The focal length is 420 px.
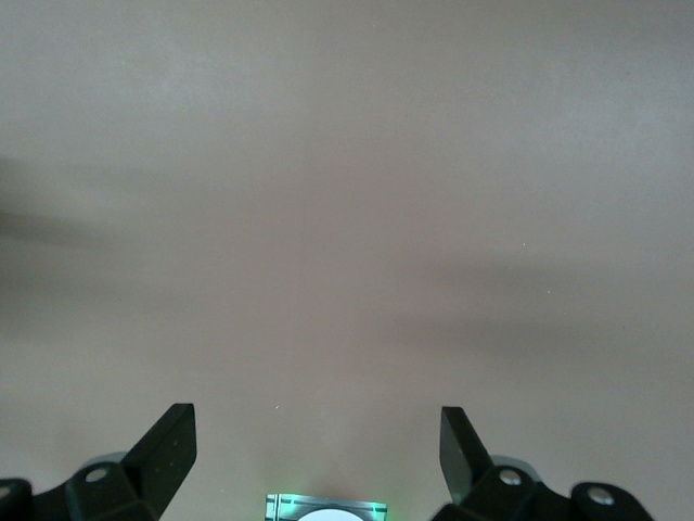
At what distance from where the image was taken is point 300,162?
1.770 feet

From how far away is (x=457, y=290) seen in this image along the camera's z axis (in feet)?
1.907

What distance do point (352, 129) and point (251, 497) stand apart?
1.924ft

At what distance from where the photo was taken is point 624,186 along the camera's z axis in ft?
1.786

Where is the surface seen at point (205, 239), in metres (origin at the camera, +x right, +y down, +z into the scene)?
(-0.195, -0.031, 0.566)

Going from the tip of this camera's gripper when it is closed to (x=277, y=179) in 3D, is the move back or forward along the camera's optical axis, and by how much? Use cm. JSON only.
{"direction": "forward", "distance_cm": 38.2}

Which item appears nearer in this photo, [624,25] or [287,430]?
[624,25]

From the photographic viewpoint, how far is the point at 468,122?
526mm

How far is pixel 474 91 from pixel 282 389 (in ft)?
1.588

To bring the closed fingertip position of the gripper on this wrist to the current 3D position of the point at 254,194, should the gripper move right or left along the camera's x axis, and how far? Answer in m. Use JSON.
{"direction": "left", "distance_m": 0.115}

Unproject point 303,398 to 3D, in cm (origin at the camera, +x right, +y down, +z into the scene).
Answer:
(-7.0, 20.3, 62.4)

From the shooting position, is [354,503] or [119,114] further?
[354,503]

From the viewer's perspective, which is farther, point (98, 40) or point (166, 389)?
point (166, 389)

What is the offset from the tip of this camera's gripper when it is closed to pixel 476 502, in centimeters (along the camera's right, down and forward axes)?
(4.0, -0.5, -6.8)

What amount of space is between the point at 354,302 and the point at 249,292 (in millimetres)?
145

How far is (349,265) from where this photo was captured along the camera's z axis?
57.4cm

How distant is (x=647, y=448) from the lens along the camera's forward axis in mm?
638

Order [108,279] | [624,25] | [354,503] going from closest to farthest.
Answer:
[624,25]
[108,279]
[354,503]

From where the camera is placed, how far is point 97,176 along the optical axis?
546mm

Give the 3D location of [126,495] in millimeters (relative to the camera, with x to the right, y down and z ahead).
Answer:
(-54, 56, 100)

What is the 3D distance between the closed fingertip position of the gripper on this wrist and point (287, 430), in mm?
520

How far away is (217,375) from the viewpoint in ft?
2.019

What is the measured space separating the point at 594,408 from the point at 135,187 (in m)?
0.728

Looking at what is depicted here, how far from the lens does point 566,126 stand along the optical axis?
527mm

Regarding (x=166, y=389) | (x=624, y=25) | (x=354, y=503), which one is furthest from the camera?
(x=354, y=503)

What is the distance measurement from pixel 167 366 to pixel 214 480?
206 mm

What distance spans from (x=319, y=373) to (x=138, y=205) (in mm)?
341
